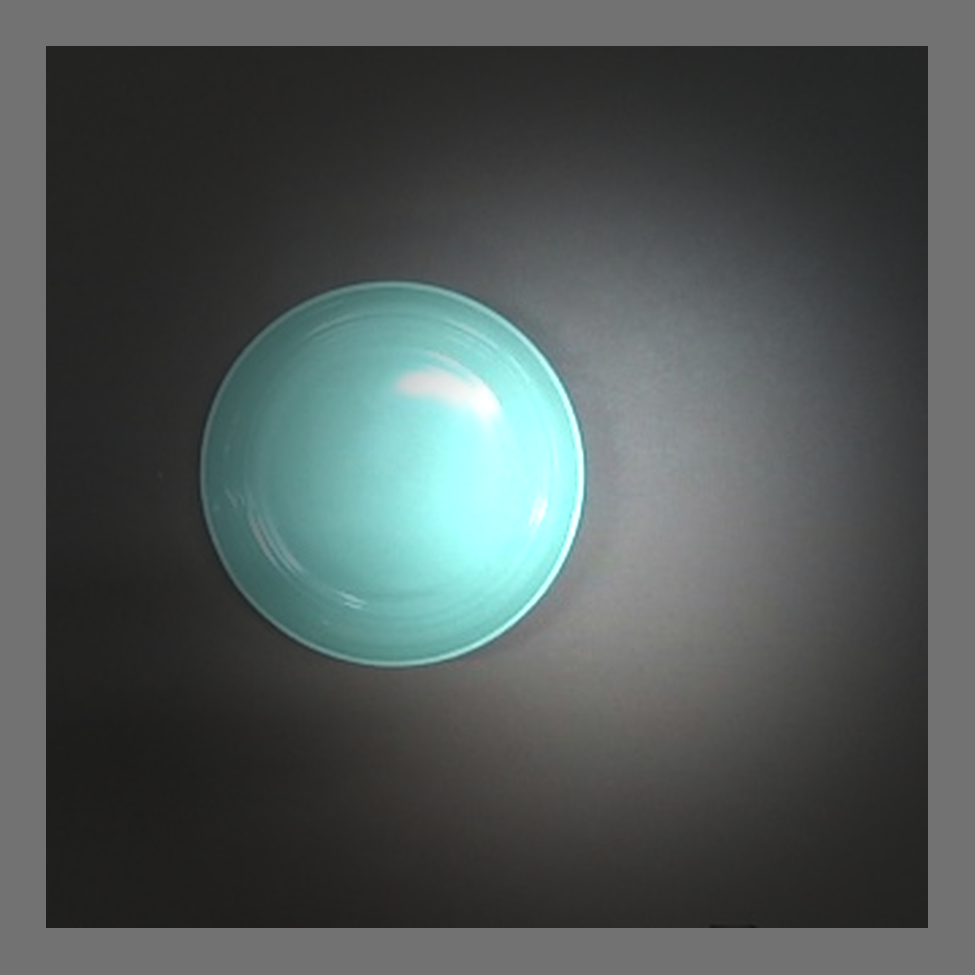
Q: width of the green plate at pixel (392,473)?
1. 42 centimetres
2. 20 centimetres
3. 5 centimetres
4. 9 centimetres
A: 2
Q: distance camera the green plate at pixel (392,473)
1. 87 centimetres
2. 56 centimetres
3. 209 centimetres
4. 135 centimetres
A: 2
